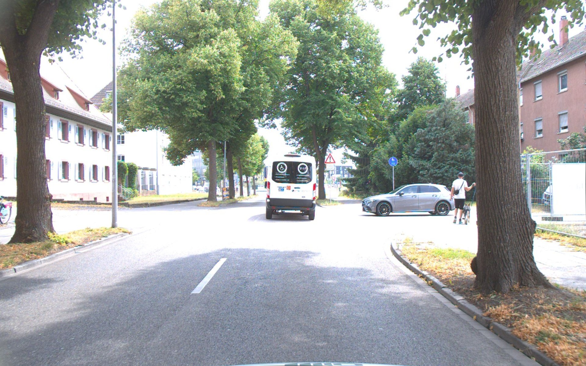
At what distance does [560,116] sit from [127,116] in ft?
103

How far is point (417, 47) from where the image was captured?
22.7 feet

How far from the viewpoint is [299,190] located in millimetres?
18772

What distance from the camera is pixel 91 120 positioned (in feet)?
142

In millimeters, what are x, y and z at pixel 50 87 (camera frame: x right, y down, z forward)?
(-19556, -6961, 38928)

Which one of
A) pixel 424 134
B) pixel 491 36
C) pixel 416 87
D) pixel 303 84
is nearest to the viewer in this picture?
pixel 491 36

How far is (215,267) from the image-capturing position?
340 inches

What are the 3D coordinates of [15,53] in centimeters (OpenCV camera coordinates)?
(-598, -254, 1042)

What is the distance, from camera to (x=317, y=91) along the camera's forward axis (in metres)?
43.1

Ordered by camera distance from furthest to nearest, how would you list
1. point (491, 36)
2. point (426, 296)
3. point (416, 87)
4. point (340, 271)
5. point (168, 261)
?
point (416, 87) → point (168, 261) → point (340, 271) → point (426, 296) → point (491, 36)

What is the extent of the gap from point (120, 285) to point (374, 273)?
4048 millimetres

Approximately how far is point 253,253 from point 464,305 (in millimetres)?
5273

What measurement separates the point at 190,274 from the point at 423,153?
96.3ft

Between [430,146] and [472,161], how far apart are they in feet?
11.0

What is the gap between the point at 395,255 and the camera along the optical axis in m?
10.4

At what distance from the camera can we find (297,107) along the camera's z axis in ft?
157

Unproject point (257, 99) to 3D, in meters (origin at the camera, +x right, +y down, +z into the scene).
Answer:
(-2.79, -5.31, 33.97)

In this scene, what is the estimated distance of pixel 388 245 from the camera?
38.7ft

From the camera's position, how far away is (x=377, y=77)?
136 feet

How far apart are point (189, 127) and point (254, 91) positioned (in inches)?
201

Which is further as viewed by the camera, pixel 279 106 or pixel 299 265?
pixel 279 106

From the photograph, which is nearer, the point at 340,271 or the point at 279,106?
the point at 340,271
